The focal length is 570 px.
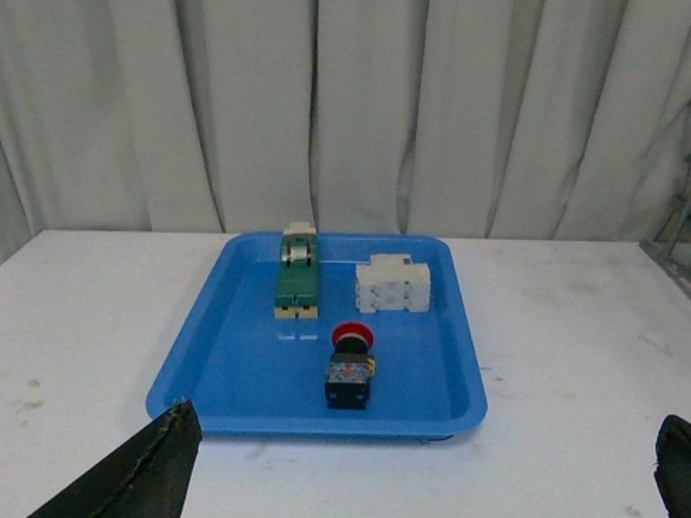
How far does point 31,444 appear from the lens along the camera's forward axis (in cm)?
43.7

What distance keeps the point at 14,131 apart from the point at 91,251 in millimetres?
163

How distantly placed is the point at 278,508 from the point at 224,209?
1.397 ft

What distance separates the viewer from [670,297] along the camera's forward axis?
2.035ft

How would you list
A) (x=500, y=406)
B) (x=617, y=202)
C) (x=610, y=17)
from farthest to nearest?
1. (x=617, y=202)
2. (x=610, y=17)
3. (x=500, y=406)

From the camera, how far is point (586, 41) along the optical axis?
611mm

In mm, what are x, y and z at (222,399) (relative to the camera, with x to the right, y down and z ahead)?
(-104, 119, 477)

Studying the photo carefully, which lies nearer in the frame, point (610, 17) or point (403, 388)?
point (403, 388)

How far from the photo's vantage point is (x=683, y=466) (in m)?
0.088

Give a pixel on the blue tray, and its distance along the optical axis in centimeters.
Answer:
(246, 368), 51.4 centimeters

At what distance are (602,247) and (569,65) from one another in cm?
23.9

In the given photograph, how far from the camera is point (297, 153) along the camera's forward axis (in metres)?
0.681

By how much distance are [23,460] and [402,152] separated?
48.6 centimetres

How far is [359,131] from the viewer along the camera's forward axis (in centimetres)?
66.1

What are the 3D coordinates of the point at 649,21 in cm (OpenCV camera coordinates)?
(31.4, -24.5, 58.4)

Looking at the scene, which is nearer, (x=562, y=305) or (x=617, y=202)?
(x=562, y=305)

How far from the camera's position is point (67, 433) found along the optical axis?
44.7cm

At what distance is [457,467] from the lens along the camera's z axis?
411mm
